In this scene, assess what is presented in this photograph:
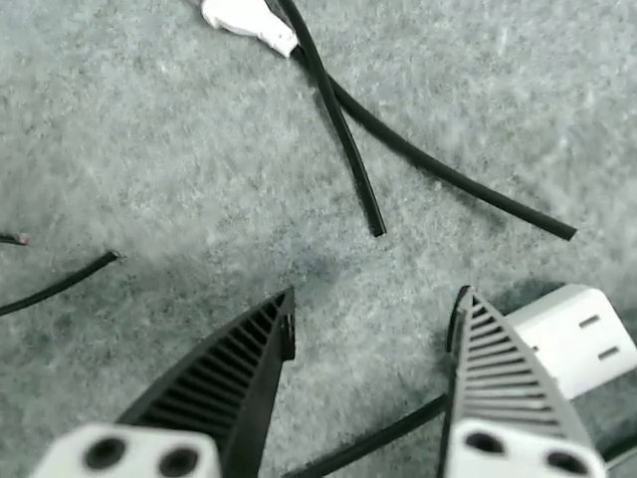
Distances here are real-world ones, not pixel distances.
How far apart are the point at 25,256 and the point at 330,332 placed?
0.136 meters

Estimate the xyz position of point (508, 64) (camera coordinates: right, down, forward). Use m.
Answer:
(0.073, -0.068, 0.174)

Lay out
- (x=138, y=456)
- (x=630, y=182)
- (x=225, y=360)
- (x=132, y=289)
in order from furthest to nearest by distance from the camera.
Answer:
(x=132, y=289), (x=630, y=182), (x=225, y=360), (x=138, y=456)

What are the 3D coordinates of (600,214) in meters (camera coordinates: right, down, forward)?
(0.104, -0.009, 0.166)

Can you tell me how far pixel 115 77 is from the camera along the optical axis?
0.638 feet

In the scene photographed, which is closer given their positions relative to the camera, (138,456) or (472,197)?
(138,456)

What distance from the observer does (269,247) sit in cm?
18.0

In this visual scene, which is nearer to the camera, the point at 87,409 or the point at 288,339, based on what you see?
the point at 288,339

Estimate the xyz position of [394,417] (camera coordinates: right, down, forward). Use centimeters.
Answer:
(2.9, 6.8, 17.1)

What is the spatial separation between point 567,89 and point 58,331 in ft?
0.740

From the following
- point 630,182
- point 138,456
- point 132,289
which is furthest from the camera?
point 132,289

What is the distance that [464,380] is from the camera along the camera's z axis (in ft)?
0.291

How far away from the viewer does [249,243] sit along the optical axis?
7.14 inches

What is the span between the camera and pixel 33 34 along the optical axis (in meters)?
0.202

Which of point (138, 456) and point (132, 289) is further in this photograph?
point (132, 289)

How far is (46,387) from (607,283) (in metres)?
0.225

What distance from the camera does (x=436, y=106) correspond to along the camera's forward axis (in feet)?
0.578

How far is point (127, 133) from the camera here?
7.54 inches

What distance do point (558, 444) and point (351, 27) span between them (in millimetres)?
165

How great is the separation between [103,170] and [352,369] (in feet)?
0.436

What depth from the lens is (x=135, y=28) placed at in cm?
19.5

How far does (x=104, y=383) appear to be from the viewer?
7.24 inches

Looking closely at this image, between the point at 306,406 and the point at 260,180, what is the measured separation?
3.59 inches
